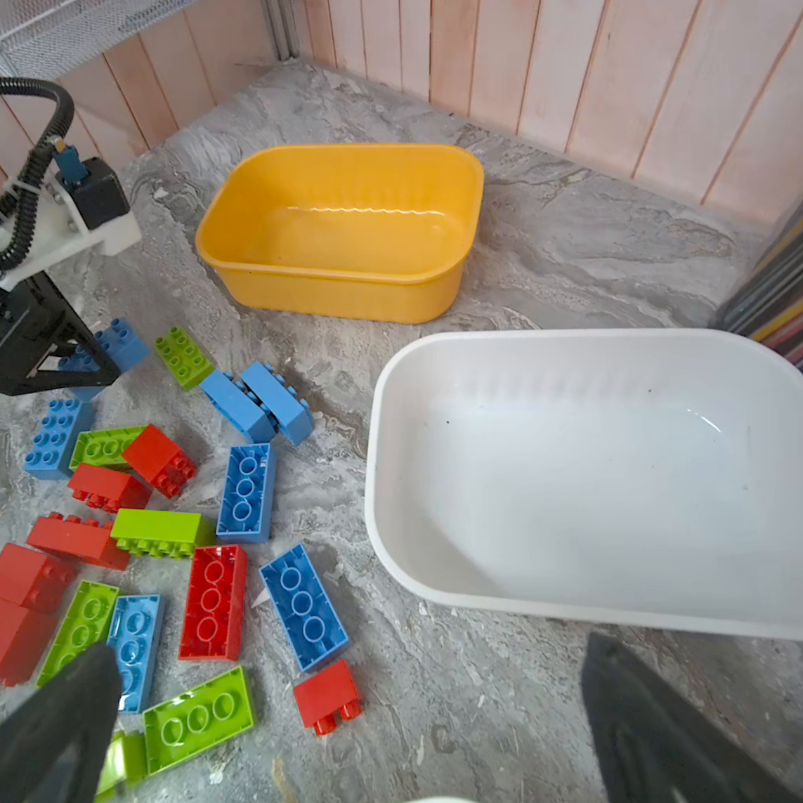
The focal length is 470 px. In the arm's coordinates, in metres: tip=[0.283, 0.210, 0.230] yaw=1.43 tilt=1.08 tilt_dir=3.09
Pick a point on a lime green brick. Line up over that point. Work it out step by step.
Lime green brick: at (148, 533)
Going straight down, the gripper lands at: (403, 718)
Gap right in the image: about -0.162 m
Gap up in the image: about 0.102 m
Image right, in the arm's axes = (cos(yaw), sin(yaw)) = (cos(1.43), sin(1.43)) = (0.140, 0.990)
Image up, in the arm's axes = (-sin(yaw), cos(yaw)) = (-0.990, 0.140)
Move = gap right * image right + gap up * image up = -0.162 * (0.140, 0.990) + 0.102 * (-0.990, 0.140) = (-0.124, -0.146) m
New position = tip + move = (0.283, 0.210) + (-0.124, -0.146) = (0.159, 0.064) m
Length of the move = sqrt((-0.124)^2 + (-0.146)^2) = 0.192 m
Lined up before moving (within 0.02 m)? 0.192 >= 0.02, so no
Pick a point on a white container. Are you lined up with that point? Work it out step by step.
White container: at (603, 474)
Going straight down, the gripper lands at: (403, 718)
Gap right in the image: about 0.145 m
Gap up in the image: about 0.127 m
Image right, in the arm's axes = (cos(yaw), sin(yaw)) = (cos(1.43), sin(1.43)) = (0.140, 0.990)
Image up, in the arm's axes = (-sin(yaw), cos(yaw)) = (-0.990, 0.140)
Move = gap right * image right + gap up * image up = 0.145 * (0.140, 0.990) + 0.127 * (-0.990, 0.140) = (-0.105, 0.161) m
New position = tip + move = (0.283, 0.210) + (-0.105, 0.161) = (0.178, 0.371) m
Length of the move = sqrt((-0.105)^2 + 0.161^2) = 0.192 m
Lined up (within 0.02 m)? 0.192 >= 0.02, so no
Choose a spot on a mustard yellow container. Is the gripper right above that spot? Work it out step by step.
Mustard yellow container: at (336, 228)
Going straight down, the gripper lands at: (403, 718)
Gap right in the image: about -0.036 m
Gap up in the image: about 0.402 m
Image right, in the arm's axes = (cos(yaw), sin(yaw)) = (cos(1.43), sin(1.43)) = (0.140, 0.990)
Image up, in the arm's axes = (-sin(yaw), cos(yaw)) = (-0.990, 0.140)
Move = gap right * image right + gap up * image up = -0.036 * (0.140, 0.990) + 0.402 * (-0.990, 0.140) = (-0.403, 0.021) m
New position = tip + move = (0.283, 0.210) + (-0.403, 0.021) = (-0.120, 0.231) m
Length of the move = sqrt((-0.403)^2 + 0.021^2) = 0.404 m
Lined up (within 0.02 m)? 0.404 >= 0.02, so no
